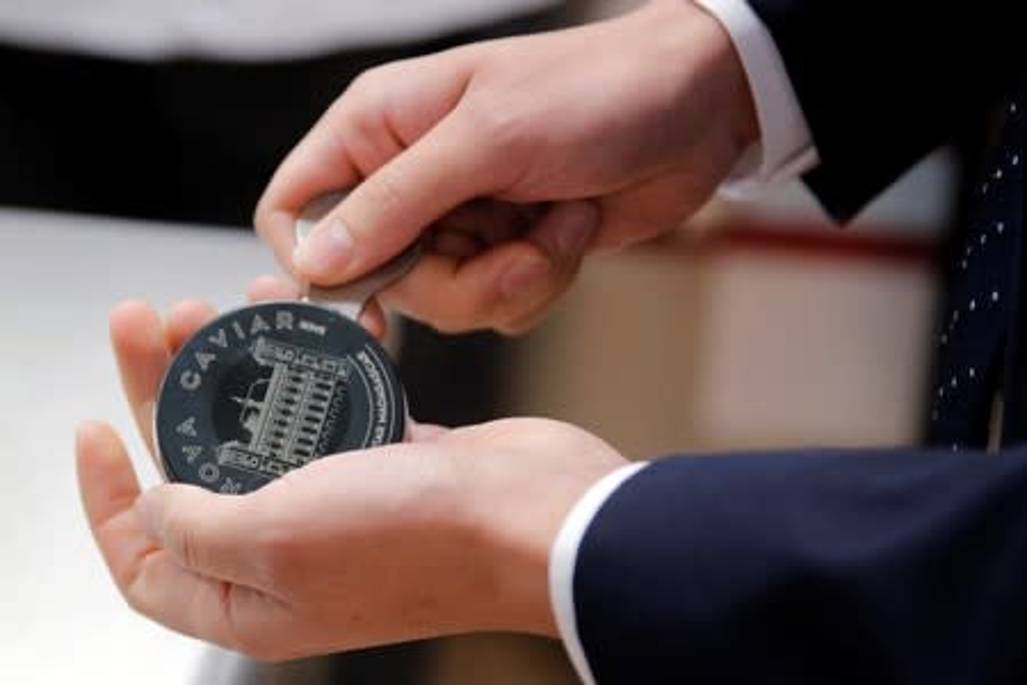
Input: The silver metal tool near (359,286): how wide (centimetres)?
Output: 4.2 centimeters
